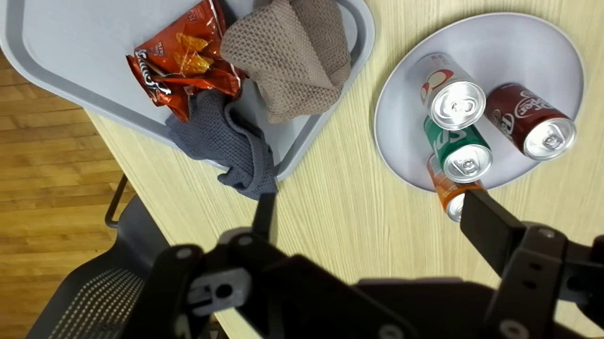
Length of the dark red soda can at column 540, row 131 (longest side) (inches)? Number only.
4.4
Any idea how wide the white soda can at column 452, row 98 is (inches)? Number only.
2.2
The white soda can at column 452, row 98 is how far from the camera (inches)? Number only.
13.9
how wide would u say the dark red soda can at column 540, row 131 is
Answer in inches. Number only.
2.2
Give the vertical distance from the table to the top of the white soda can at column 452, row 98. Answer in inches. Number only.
4.3
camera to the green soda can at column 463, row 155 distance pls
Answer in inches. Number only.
15.3
